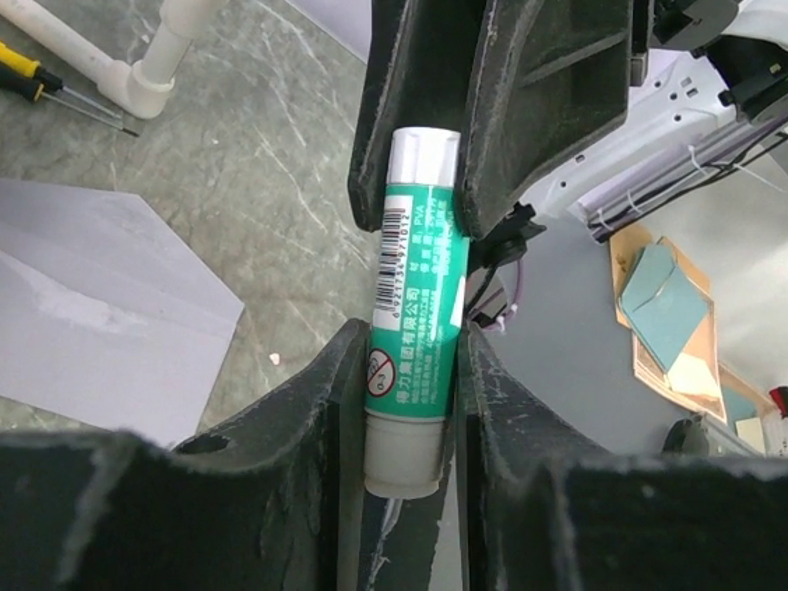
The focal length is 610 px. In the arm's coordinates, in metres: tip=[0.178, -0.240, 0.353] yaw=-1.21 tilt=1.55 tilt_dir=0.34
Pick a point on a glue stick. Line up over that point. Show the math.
Glue stick: pixel (424, 245)
Going straight down, the gripper lands at: (109, 555)
Offset right in the image ≈ -0.016 m, after correcting for the viewing angle (in raw pixels, the point is right of the landing spot)
Offset up in the image ≈ 0.002 m
Image right, in the arm's axes = (cos(yaw), sin(yaw)) = (cos(-1.21), sin(-1.21)) = (0.353, -0.936)
Image up, in the arm's axes = (-sin(yaw), cos(yaw)) = (0.936, 0.353)
Move = offset right × image right + offset up × image up = -0.016 × (0.353, -0.936) + 0.002 × (0.936, 0.353) = (-0.004, 0.016) m
New position = tip + move = (0.178, -0.240) + (-0.004, 0.016) = (0.174, -0.224) m
Length of the move = √((-0.004)² + 0.016²) = 0.016 m
Already lined up (within 0.02 m)? 0.016 < 0.02, so yes
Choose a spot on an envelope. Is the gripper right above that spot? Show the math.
Envelope: pixel (34, 291)
Going straight down, the gripper lands at: (109, 555)
Offset right in the image ≈ -0.100 m
Offset up in the image ≈ 0.152 m
Image right, in the arm's axes = (cos(yaw), sin(yaw)) = (cos(-1.21), sin(-1.21)) = (0.353, -0.936)
Image up, in the arm's axes = (-sin(yaw), cos(yaw)) = (0.936, 0.353)
Move = offset right × image right + offset up × image up = -0.100 × (0.353, -0.936) + 0.152 × (0.936, 0.353) = (0.107, 0.147) m
New position = tip + move = (0.178, -0.240) + (0.107, 0.147) = (0.285, -0.093) m
Length of the move = √(0.107² + 0.147²) = 0.182 m
Lined up (within 0.02 m)? 0.182 ≥ 0.02, so no
